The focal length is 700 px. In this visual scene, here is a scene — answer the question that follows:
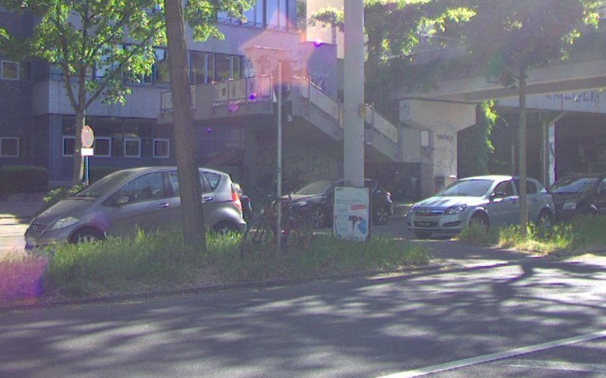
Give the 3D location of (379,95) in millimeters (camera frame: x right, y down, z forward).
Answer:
(3249, -3976, 31587)

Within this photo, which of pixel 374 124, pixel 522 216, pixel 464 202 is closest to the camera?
pixel 464 202

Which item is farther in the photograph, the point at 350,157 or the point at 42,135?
the point at 42,135

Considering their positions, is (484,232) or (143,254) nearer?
(143,254)

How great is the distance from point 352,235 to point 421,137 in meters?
18.2

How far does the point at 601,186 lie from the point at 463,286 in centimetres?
1220

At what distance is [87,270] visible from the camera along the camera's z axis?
853cm

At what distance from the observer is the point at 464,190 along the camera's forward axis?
17.4 m

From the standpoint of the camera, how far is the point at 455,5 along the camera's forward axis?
3005cm

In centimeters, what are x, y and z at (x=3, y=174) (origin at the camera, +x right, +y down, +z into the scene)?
(-1258, -57, 2791)

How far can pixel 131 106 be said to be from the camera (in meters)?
35.8

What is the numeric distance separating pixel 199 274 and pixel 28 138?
28.7 m

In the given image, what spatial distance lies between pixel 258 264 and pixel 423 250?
3.51m

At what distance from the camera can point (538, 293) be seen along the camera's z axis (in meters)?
8.91

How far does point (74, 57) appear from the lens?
20.7 metres

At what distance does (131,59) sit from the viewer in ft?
75.0

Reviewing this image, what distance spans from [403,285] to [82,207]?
16.3ft

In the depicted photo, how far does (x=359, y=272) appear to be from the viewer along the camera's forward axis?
1062cm

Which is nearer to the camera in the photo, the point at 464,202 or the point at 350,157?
the point at 350,157

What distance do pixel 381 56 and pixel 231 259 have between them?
22777mm

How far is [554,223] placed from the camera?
1767cm

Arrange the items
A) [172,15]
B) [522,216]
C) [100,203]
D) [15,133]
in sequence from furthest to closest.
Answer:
[15,133], [522,216], [100,203], [172,15]

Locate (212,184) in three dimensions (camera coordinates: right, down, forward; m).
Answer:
(-1.60, -0.08, 12.29)
